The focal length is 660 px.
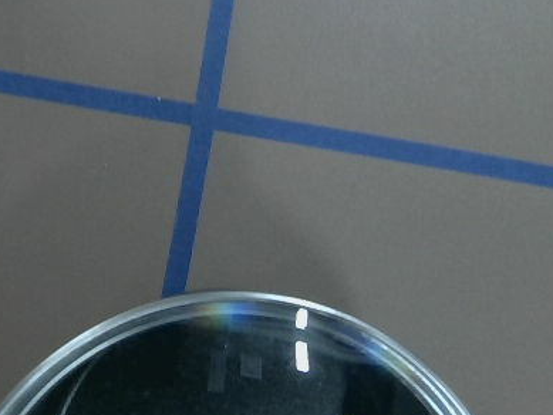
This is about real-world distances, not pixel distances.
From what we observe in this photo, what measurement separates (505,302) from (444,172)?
6.4 cm

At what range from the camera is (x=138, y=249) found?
28.4 cm

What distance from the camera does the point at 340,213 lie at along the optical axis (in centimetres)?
29.8

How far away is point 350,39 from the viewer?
0.300m

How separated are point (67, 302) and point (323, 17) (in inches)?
6.67

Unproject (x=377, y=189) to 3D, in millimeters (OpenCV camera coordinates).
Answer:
(45, -8, 301)

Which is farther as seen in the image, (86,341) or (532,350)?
(532,350)

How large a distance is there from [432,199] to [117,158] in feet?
0.465

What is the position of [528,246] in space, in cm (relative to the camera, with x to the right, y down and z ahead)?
(11.2, 1.8, 31.0)

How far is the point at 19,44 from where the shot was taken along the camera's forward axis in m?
0.279

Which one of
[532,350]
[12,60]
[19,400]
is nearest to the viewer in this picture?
[19,400]

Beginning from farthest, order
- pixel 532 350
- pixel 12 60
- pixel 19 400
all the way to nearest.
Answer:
pixel 532 350 > pixel 12 60 > pixel 19 400

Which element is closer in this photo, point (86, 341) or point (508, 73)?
point (86, 341)

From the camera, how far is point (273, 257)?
0.961ft

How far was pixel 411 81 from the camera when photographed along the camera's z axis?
0.997ft

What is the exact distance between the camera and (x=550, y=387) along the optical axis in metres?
0.310

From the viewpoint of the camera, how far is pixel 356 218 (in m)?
0.299

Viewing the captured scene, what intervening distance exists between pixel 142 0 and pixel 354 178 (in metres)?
0.123

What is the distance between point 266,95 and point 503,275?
13.3cm

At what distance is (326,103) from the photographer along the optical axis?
29.8 centimetres

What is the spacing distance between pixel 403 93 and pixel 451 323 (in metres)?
0.105

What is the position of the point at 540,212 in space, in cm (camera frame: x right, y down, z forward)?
(11.8, 0.2, 31.1)
